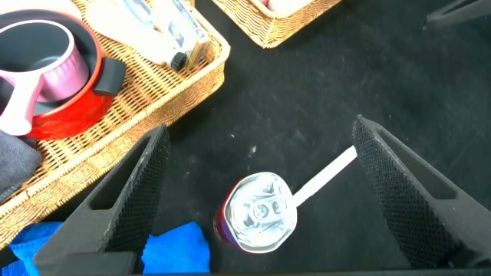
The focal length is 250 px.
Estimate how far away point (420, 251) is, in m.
0.077
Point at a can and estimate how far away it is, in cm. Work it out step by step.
Location: (255, 221)
Edge pixels: (237, 246), (283, 179)
Size in the image = sqrt((283 - 237)^2 + (246 - 179)^2) = 81 px
True size ≈ 5.8 cm
Depth = focal length * true size / size in the image = 250 * 5.8 / 81 = 17.9 cm
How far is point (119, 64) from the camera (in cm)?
28.3
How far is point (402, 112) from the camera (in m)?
0.411
